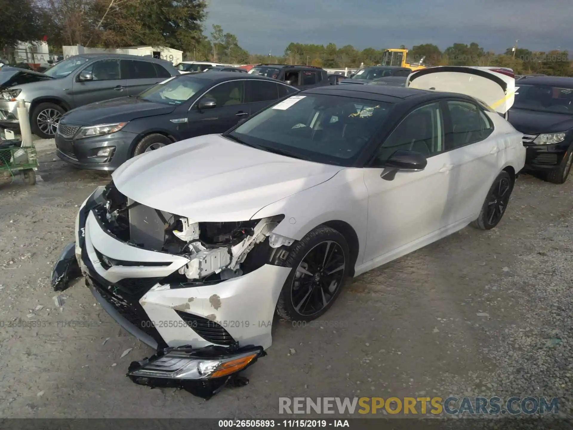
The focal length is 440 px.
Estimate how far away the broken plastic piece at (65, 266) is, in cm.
349.6
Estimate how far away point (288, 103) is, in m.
4.324
